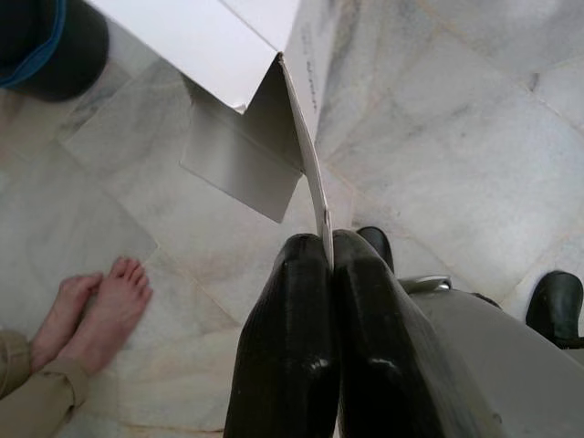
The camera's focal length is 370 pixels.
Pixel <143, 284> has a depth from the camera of 71.2 cm.
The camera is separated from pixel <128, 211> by 72.5 cm.
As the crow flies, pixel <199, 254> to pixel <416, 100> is 48.3 cm.
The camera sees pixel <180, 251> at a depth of 70.7 cm.
